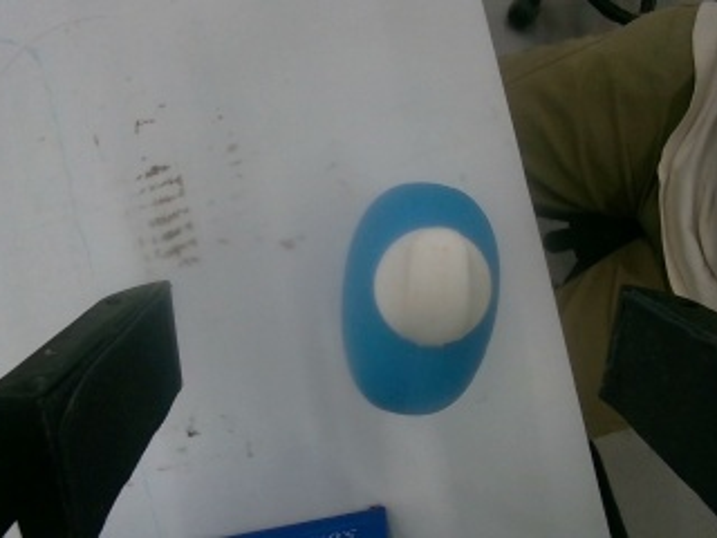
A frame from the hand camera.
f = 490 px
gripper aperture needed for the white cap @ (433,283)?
3.2 centimetres
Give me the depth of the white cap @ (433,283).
12.9 centimetres
